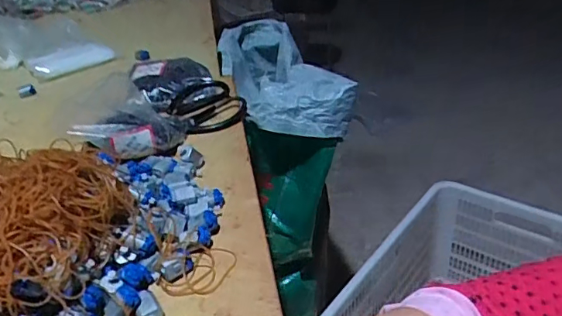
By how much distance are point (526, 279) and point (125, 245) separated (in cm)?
30.8

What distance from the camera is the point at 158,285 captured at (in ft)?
1.41

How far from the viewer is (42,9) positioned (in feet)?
4.11

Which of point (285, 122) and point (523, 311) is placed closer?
point (523, 311)

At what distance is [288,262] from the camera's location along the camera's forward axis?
0.81 meters

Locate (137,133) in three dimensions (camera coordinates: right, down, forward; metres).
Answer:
(-0.165, -0.028, 0.568)

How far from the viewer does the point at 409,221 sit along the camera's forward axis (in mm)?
1107

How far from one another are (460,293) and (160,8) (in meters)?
1.13

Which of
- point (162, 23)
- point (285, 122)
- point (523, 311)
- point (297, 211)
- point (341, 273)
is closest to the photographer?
point (523, 311)

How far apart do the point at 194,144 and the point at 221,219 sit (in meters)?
0.13

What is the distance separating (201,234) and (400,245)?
2.427 feet

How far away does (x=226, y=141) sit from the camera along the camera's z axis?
59.6 cm

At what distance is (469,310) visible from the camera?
0.27m

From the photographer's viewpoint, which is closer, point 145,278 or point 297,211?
point 145,278

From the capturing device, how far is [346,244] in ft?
4.87

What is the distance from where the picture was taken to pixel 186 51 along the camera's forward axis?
1.04 m

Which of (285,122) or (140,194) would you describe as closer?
(140,194)

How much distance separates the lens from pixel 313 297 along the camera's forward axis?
86.5 centimetres

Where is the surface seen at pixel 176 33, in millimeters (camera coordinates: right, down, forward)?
(-232, -275, 1094)

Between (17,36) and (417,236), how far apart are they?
3.156 feet

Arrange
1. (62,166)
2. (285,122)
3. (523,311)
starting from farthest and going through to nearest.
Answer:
(285,122), (62,166), (523,311)

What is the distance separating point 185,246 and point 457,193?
34.43 inches

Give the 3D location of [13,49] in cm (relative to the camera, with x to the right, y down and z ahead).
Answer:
(-50.8, -20.5, 94.0)
